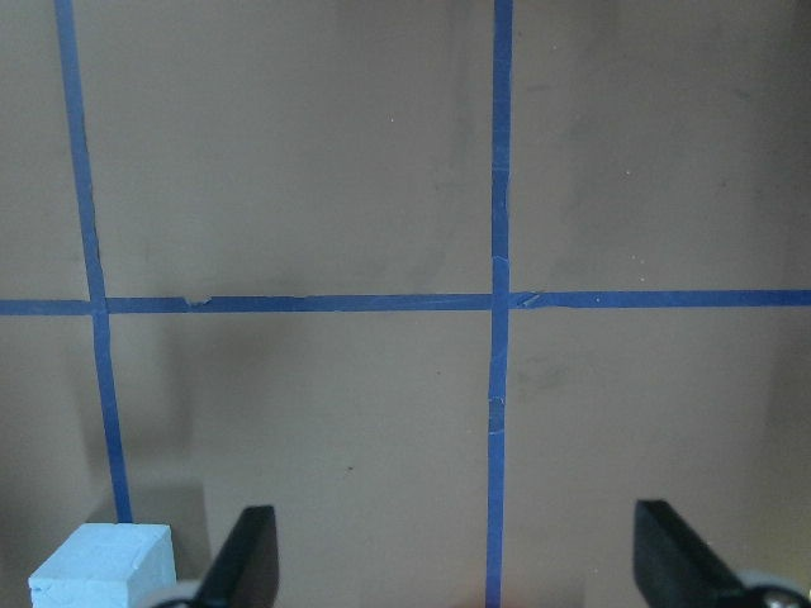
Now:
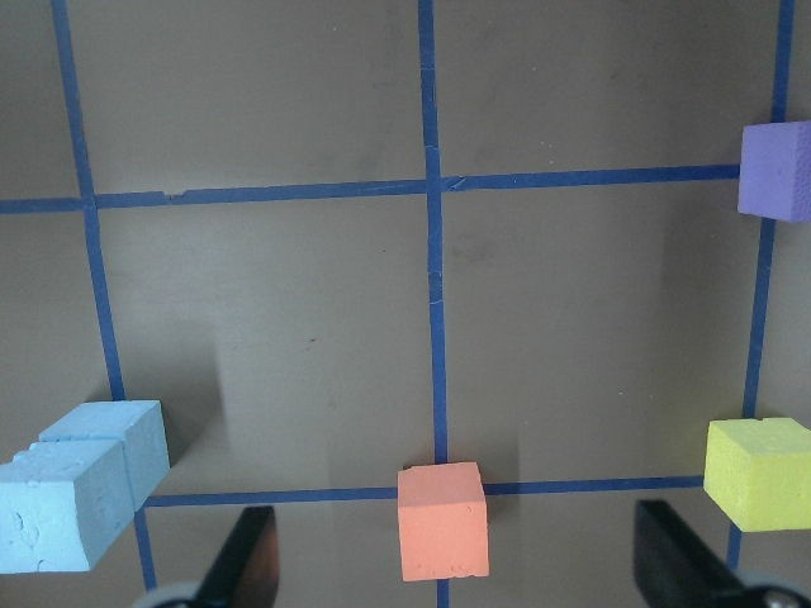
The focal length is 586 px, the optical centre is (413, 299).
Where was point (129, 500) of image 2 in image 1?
out of view
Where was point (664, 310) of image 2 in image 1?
[766, 453]
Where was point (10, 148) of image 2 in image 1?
[12, 243]
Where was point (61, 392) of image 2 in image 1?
[61, 511]
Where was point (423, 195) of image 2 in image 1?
[488, 312]
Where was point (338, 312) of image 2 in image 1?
[381, 439]
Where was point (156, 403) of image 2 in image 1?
[166, 528]
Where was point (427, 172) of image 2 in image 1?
[494, 286]
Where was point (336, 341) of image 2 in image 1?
[377, 471]
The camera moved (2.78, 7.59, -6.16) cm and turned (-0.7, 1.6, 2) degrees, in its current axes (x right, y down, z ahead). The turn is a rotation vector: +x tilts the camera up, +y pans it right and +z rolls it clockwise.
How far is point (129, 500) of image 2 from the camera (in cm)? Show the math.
In image 1: out of view, so can't triangulate
Depth ~ 39.7 cm
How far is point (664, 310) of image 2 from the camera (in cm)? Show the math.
In image 1: (766, 453)
Lens distortion: small
With the camera's turn undone = (766, 453) rotated by (0.7, -1.6, -2) degrees = (748, 431)
Parallax in y = 431 - 310 = 121 px
Pixels from centre = 431 - 299 = 132 px
Depth = (focal length * move down - pixels from centre * move ahead) / parallax = (586 * 7.59 - 132 * (-6.16)) / 121 = (4447.74 - (-813.12)) / 121 = 5260.86 / 121 = 43.5 cm
